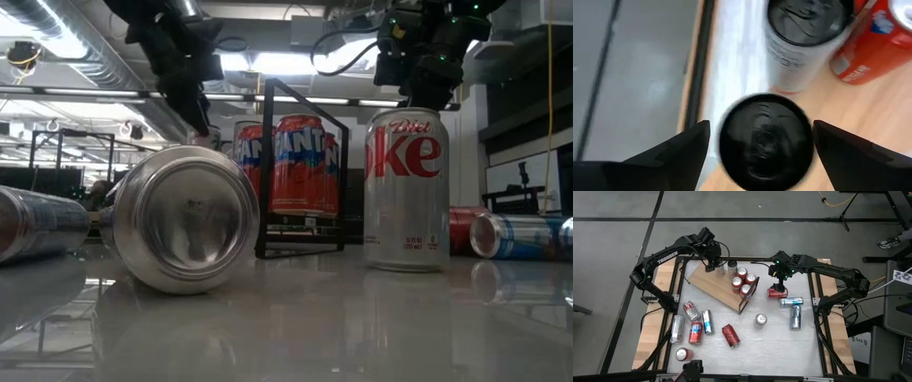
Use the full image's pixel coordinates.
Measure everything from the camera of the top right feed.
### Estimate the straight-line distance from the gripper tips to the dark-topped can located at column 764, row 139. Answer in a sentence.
Measured at the fingertips, my distance to the dark-topped can located at column 764, row 139 is 0.015 m.

